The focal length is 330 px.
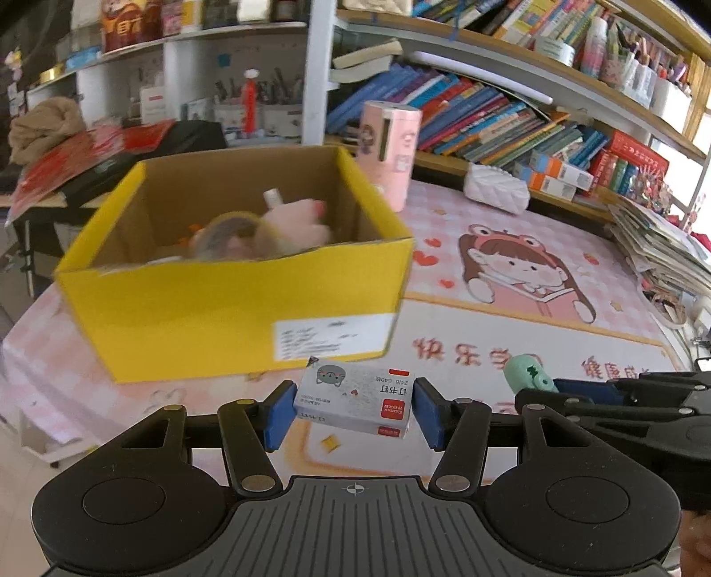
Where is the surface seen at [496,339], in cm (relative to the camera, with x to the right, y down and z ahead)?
(13.9, 3.3, 31.1)

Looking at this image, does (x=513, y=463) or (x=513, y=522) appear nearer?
(x=513, y=522)

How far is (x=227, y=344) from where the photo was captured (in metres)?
0.219

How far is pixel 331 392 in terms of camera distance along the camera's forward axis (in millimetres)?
133

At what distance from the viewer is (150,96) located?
624 millimetres

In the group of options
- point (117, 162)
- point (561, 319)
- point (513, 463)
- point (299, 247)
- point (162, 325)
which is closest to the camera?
point (162, 325)

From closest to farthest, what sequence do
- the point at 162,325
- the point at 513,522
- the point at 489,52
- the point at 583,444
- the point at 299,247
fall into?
1. the point at 513,522
2. the point at 583,444
3. the point at 162,325
4. the point at 299,247
5. the point at 489,52

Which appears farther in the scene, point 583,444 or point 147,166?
point 147,166

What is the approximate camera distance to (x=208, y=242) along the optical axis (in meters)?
0.248

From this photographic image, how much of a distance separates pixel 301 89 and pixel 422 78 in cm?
32.7

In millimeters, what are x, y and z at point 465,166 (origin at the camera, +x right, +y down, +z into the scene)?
(220, -288, 616)

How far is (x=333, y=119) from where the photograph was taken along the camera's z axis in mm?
627

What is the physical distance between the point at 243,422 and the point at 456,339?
9.88 inches

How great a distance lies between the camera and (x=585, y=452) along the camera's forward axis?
2.38 inches

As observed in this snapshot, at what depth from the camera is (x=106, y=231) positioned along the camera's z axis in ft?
0.684

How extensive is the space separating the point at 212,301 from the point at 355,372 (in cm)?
10.6

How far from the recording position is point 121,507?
44mm

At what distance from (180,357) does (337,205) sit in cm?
23.4

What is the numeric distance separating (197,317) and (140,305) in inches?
1.53

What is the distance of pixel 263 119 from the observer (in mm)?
716

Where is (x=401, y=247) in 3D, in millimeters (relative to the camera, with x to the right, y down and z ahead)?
(27, -36, 202)

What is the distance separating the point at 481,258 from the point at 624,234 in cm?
38.0
